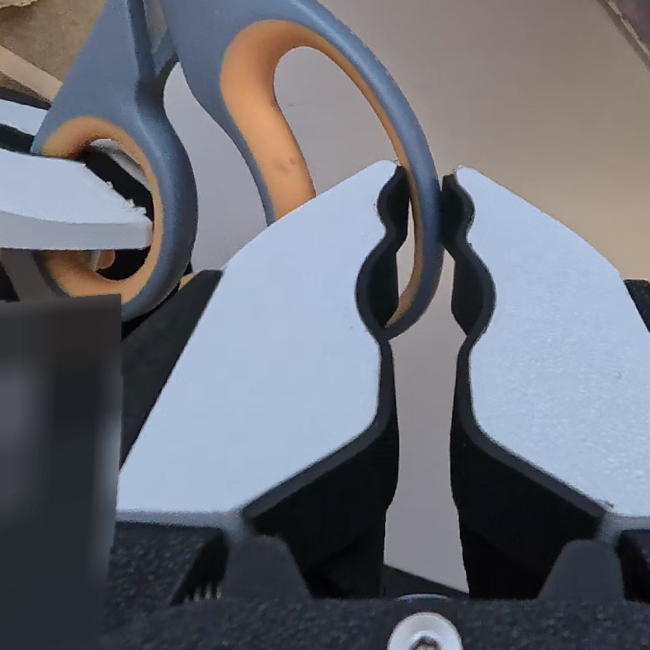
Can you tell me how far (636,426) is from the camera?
0.230 ft

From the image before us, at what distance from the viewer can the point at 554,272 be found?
3.59 inches

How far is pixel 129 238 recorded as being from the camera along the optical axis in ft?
0.48

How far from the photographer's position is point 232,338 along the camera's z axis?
3.44 inches

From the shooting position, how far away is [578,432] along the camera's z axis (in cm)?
7.1

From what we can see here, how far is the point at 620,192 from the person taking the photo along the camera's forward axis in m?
0.32
